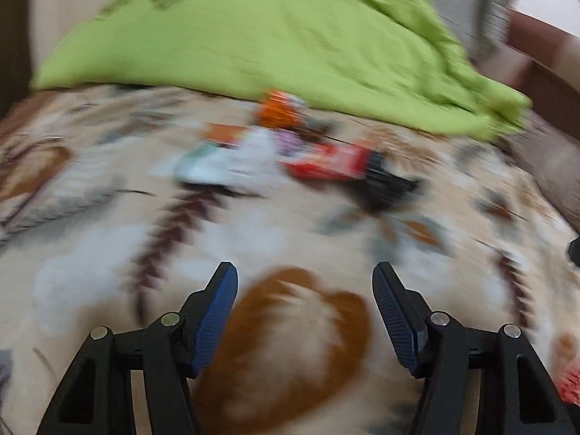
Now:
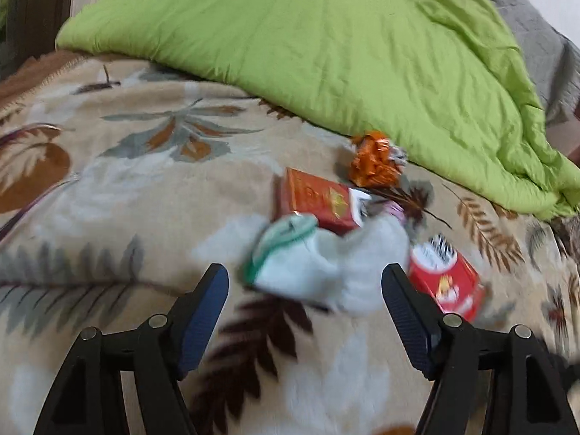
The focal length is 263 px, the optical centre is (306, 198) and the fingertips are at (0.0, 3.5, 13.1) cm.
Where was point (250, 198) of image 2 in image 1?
[186, 143]
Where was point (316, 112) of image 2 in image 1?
[236, 90]
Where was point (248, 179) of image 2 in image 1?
[183, 134]
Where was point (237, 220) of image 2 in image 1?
[176, 154]
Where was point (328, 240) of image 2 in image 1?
[227, 151]
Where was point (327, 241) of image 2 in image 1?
[227, 152]
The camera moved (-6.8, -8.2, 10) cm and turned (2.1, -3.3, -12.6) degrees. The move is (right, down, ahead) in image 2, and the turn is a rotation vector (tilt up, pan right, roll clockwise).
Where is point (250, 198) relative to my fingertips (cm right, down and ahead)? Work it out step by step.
Match in image 1: (186, 143)
Lens distortion: too large to triangulate
Depth by eye ≈ 19.5 cm
Right of the camera = (x − centre x) × depth / focal length = (250 − 306) × 19.5 / 263 = -4.2 cm
Down from the camera = (y − centre y) × depth / focal length = (198 − 198) × 19.5 / 263 = 0.0 cm
Offset = (right, down, depth) − fingertips = (-4.2, 0.0, 19.5) − (0.0, 3.5, 13.1) = (-4.2, -3.5, 6.4) cm
Is that point where the fingertips would close? no
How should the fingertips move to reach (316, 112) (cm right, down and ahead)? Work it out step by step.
Match in image 1: (236, 90)
Lens distortion: too large to triangulate
Depth by eye ≈ 33.8 cm
Right of the camera ≈ 1.4 cm
Down from the camera ≈ -11.5 cm
Offset = (right, down, depth) − fingertips = (1.4, -11.5, 33.8) − (0.0, 3.5, 13.1) = (1.4, -15.0, 20.7) cm
Is that point where the fingertips would close? no
